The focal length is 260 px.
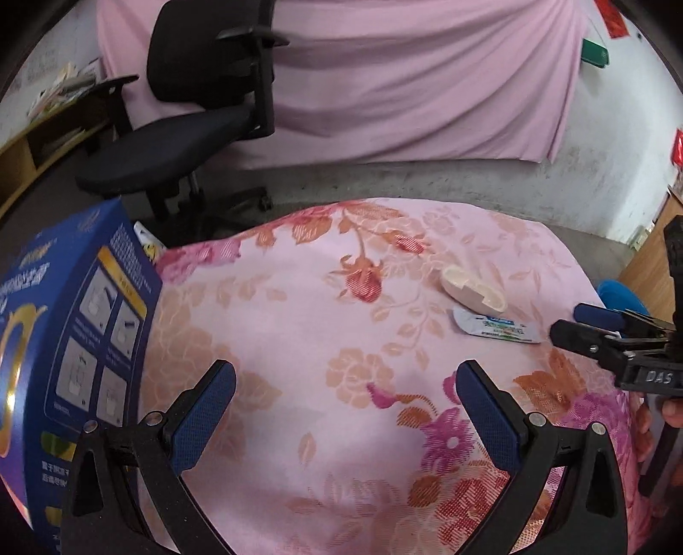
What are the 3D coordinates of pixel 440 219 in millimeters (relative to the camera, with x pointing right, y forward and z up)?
(96, 240, 68)

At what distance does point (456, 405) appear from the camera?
0.115 meters

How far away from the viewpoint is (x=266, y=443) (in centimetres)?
9.7

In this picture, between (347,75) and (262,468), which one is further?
(347,75)

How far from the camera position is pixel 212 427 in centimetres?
7.9

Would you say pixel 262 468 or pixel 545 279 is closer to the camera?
pixel 262 468

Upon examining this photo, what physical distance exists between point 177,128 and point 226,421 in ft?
1.949

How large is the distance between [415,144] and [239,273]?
36.30 inches

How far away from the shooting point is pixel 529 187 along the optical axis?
1037mm

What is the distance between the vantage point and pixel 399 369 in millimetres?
130

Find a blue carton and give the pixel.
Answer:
(64, 342)

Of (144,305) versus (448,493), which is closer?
(448,493)

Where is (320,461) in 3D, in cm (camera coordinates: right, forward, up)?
(-0.9, 9.4, -7.3)

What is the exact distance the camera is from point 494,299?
0.177 m

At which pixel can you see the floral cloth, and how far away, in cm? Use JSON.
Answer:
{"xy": [299, 325], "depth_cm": 14.2}

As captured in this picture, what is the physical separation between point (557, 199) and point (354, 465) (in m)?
1.697

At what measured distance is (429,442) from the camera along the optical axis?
0.331ft

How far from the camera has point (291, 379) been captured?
4.69 inches

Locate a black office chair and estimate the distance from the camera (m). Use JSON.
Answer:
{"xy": [188, 135], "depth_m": 0.355}
